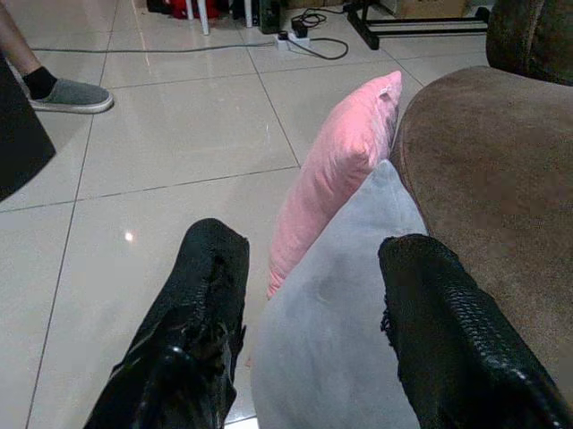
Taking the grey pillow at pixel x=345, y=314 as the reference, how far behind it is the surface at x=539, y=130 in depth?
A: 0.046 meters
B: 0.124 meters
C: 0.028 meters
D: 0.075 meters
D
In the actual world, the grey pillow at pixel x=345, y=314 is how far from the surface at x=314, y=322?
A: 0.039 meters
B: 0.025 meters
A
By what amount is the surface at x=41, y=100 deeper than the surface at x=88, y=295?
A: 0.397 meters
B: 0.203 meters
A
